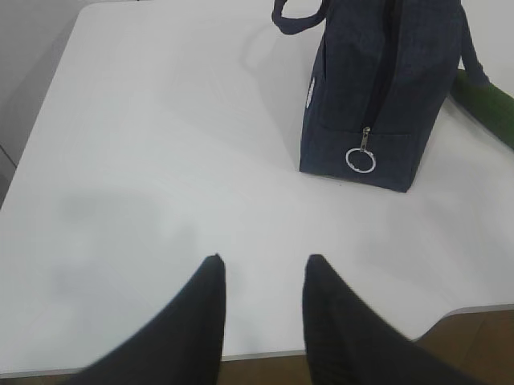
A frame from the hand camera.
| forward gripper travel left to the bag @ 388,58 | 14.2 centimeters |
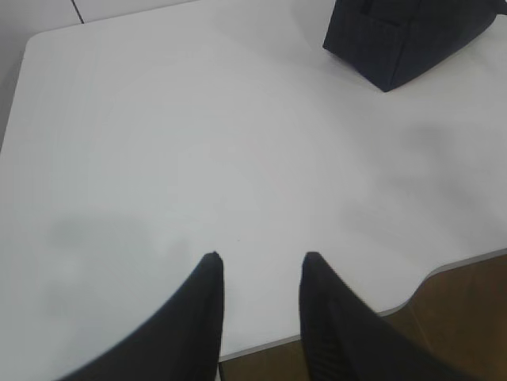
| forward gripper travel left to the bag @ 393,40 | 33.4 centimeters |
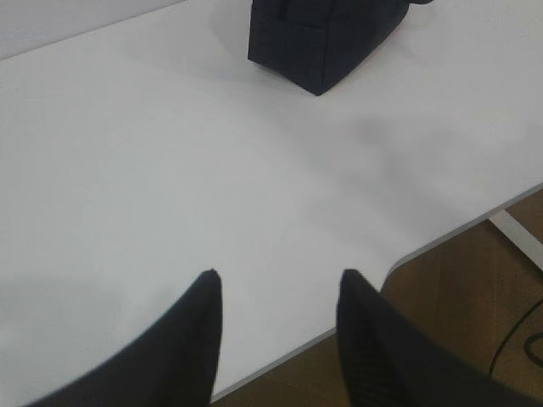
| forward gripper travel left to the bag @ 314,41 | 35.7 centimeters |
